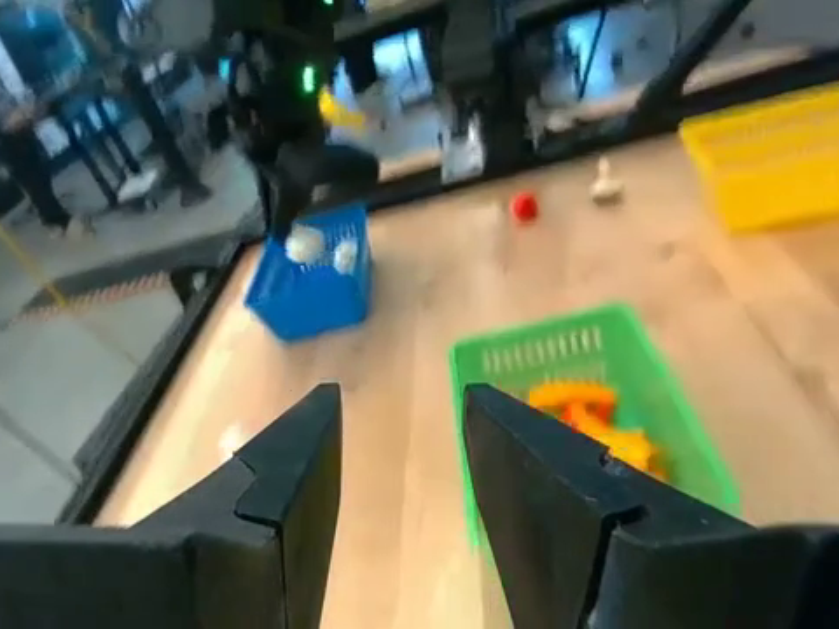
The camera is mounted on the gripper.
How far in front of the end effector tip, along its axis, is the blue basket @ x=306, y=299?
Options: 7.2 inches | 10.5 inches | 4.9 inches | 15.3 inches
15.3 inches
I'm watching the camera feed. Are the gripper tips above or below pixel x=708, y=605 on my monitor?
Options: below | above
above
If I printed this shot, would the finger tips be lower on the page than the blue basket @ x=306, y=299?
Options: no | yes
yes
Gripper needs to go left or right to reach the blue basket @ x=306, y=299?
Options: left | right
left
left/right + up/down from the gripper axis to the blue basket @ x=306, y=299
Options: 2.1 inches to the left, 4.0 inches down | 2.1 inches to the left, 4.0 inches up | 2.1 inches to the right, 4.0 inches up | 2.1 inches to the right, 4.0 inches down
2.1 inches to the left, 4.0 inches down
